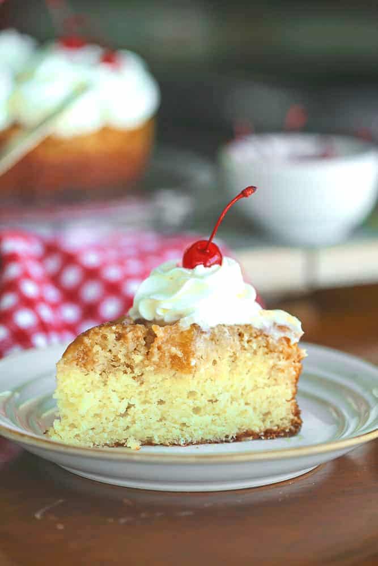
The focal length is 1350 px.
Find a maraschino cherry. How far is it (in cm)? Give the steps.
Position in the image: (208, 246)
Edges: (191, 269), (249, 187)
Size in pixels = √((249 − 191)² + (269 − 187)²) = 100 px
Physical size ≈ 4.2 cm
Depth = focal length × physical size ÷ size in pixels = 1350 × 4.2 ÷ 100 = 56.7 cm
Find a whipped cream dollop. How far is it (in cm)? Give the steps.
Position in the image: (207, 299)
Edges: (139, 287), (298, 321)
Size in pixels = √((298 − 139)² + (321 − 287)²) = 163 px
Physical size ≈ 6.7 cm
Depth = focal length × physical size ÷ size in pixels = 1350 × 6.7 ÷ 163 = 55.5 cm
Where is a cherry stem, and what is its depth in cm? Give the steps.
Position in the image: (226, 209)
Edges: (203, 250), (250, 186)
Size in pixels = √((250 − 203)² + (250 − 186)²) = 79 px
Physical size ≈ 3.2 cm
Depth = focal length × physical size ÷ size in pixels = 1350 × 3.2 ÷ 79 = 54.7 cm
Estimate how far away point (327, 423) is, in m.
0.556
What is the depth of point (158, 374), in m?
0.543
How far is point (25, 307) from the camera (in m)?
0.700
